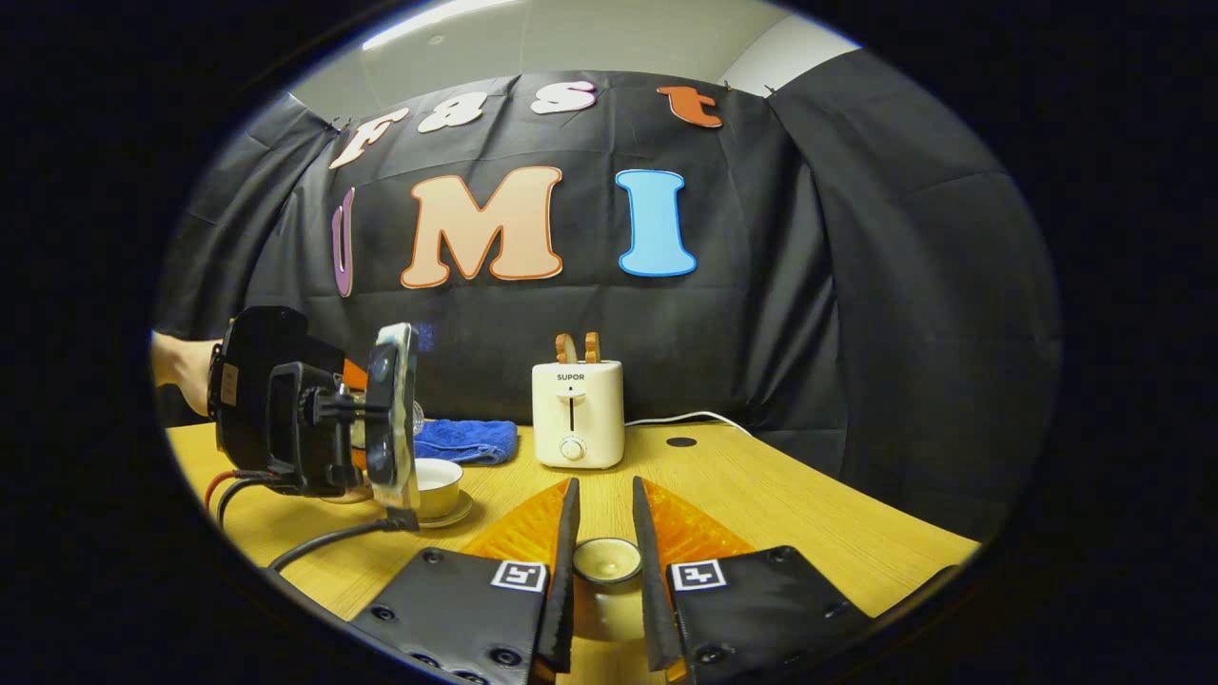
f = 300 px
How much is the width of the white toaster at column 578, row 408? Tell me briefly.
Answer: Probably around 4.9 inches.
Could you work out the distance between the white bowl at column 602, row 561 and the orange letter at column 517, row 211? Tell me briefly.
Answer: About 26.6 inches.
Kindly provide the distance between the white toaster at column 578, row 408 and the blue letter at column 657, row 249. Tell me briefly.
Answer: Straight line: 16.3 inches.
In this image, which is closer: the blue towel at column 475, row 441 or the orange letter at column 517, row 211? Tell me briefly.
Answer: Should be the blue towel.
